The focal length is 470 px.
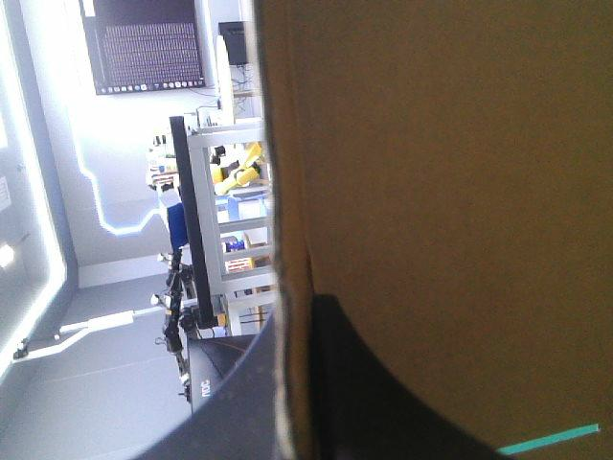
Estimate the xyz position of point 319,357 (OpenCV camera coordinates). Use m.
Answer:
(0.003, 0.029, 0.092)

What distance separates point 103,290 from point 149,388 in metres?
1.65

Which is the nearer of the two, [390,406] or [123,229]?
[390,406]

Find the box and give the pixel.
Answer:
[431, 192]

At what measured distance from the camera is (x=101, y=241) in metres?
5.21

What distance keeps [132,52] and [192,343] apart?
3920 millimetres

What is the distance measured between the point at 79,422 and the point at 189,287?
2.29 metres

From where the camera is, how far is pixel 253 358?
8.6 cm

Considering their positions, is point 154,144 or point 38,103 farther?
point 38,103

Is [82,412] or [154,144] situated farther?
[82,412]

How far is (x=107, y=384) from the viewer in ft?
12.95

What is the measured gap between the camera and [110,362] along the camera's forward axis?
4.17 m

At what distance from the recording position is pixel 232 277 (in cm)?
190.8

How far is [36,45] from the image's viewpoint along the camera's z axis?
4591mm

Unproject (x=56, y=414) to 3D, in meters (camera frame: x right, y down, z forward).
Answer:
(-1.905, 1.610, 3.700)

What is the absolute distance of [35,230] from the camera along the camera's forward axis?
4673mm

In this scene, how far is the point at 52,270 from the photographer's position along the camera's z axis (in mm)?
4878

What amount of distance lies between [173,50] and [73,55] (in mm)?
958
